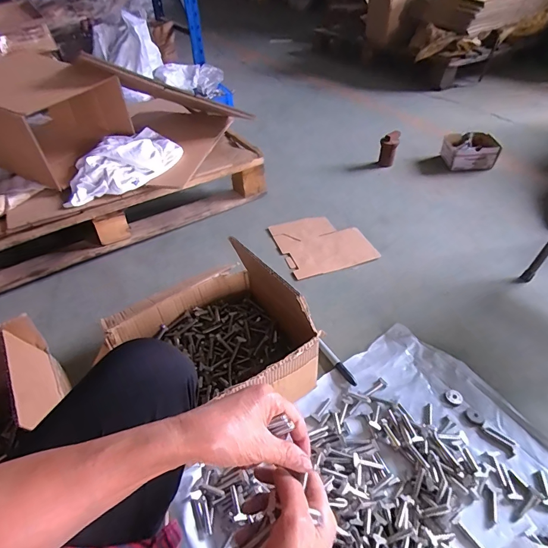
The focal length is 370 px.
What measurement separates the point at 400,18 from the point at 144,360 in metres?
2.66

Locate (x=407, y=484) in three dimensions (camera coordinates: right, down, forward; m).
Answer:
(0.224, 0.354, 0.649)

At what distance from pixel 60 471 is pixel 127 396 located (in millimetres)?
83

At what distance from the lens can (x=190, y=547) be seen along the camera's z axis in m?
0.58

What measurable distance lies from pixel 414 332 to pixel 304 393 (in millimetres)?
310

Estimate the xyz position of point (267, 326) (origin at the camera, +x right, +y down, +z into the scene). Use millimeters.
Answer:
(-16, 113, 799)

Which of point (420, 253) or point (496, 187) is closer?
point (420, 253)

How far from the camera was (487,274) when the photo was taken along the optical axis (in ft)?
3.33

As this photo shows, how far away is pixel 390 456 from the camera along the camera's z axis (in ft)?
2.23

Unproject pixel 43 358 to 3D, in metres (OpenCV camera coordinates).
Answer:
(-0.416, 0.151, 0.637)

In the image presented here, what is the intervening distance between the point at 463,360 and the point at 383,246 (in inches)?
16.65

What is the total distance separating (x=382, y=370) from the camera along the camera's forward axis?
808 millimetres

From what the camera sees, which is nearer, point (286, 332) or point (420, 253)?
point (286, 332)

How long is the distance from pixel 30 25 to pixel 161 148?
1.41 meters

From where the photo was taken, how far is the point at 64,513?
26.5 centimetres

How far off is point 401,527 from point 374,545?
51 millimetres

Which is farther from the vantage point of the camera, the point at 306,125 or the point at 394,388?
the point at 306,125

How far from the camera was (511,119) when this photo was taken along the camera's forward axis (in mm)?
1766

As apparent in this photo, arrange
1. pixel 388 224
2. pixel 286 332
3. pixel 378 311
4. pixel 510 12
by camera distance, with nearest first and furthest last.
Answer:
pixel 286 332
pixel 378 311
pixel 388 224
pixel 510 12

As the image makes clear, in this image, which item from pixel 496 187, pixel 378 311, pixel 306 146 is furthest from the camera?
pixel 306 146

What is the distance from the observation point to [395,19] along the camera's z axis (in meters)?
2.25

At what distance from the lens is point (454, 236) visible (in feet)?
3.84

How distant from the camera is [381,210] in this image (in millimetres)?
1291
